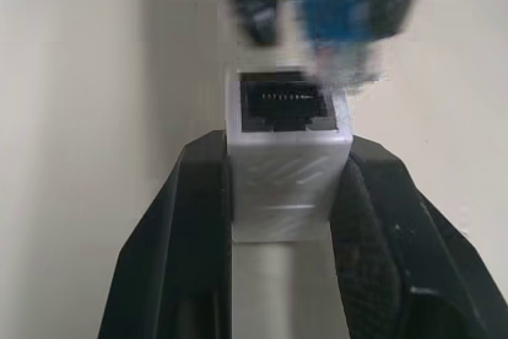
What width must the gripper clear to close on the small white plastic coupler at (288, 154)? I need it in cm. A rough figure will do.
2 cm
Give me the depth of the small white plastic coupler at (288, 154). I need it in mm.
80 mm
